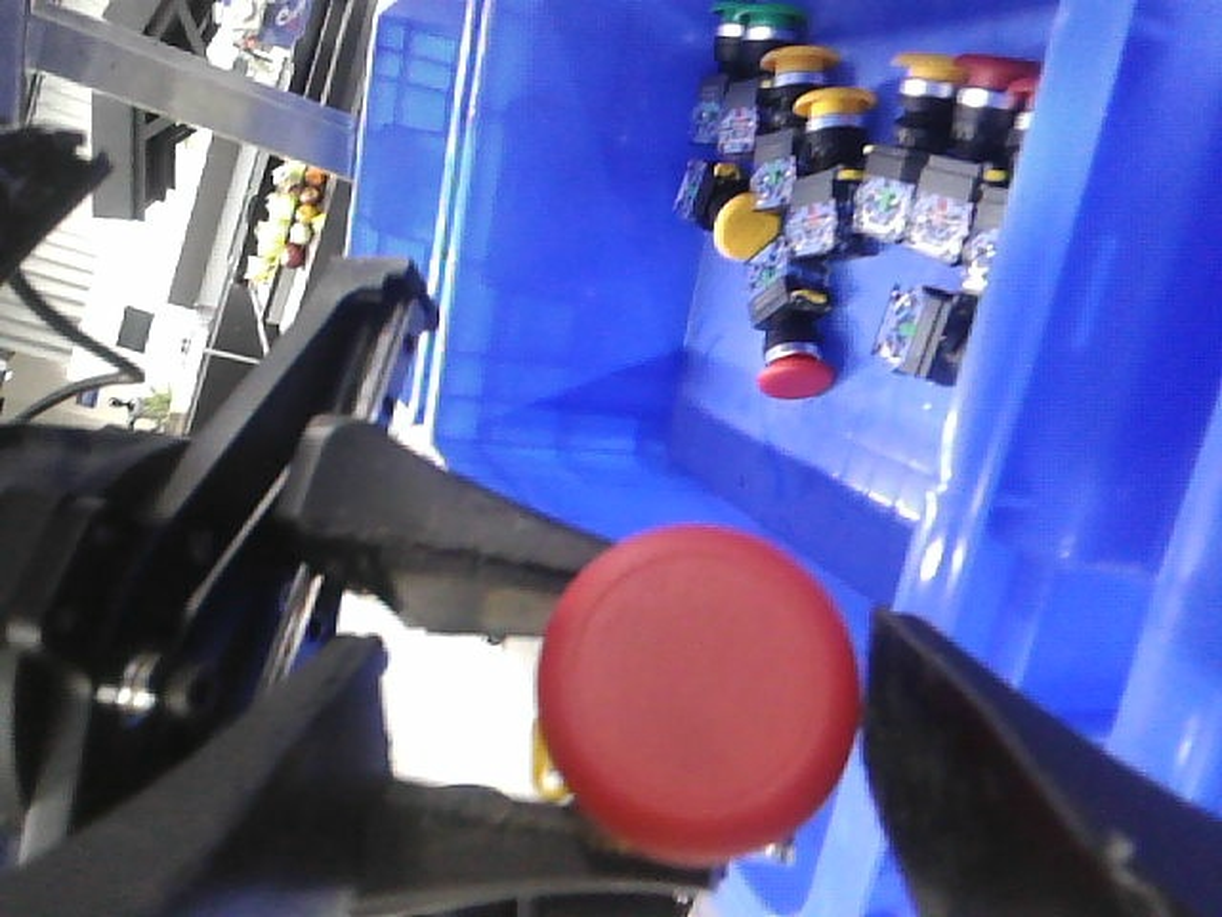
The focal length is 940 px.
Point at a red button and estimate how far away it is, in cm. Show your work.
Location: (697, 669)
Endpoints: (643, 536), (754, 849)
Size in pixels = √((754 - 643)² + (849 - 536)²) = 332 px
Physical size ≈ 3.4 cm
Depth = focal length · physical size / size in pixels = 940 · 3.4 / 332 = 9.6 cm
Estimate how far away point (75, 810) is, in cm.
13.2
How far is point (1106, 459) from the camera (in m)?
0.179
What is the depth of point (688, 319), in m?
0.607
